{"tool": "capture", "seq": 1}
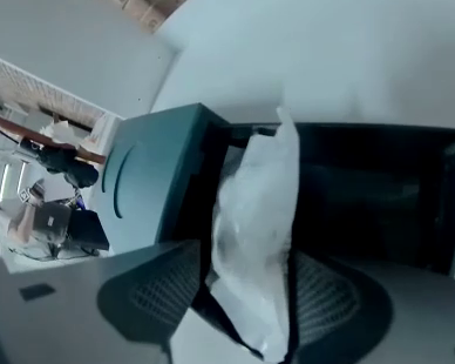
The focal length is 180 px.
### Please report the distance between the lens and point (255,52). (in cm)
18.7

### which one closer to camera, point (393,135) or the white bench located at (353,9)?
point (393,135)

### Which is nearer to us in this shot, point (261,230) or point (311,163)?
point (261,230)

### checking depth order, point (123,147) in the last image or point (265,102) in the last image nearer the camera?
point (265,102) in the last image

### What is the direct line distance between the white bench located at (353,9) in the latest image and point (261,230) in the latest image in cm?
22.2

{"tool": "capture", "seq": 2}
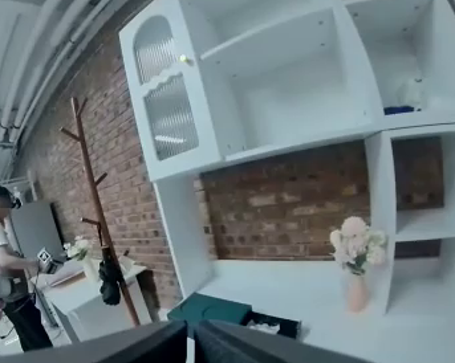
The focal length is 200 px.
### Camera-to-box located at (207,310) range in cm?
54.4

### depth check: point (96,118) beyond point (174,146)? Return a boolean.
true

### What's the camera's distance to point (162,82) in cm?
63.3

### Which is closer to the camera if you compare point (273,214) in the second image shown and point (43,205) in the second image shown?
point (273,214) in the second image shown

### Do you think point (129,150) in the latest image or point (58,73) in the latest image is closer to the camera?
point (129,150) in the latest image

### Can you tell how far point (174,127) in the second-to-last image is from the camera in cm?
13.2

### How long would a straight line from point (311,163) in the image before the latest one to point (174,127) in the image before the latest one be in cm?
10.8

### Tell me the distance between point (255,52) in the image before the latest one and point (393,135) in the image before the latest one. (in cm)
19.7

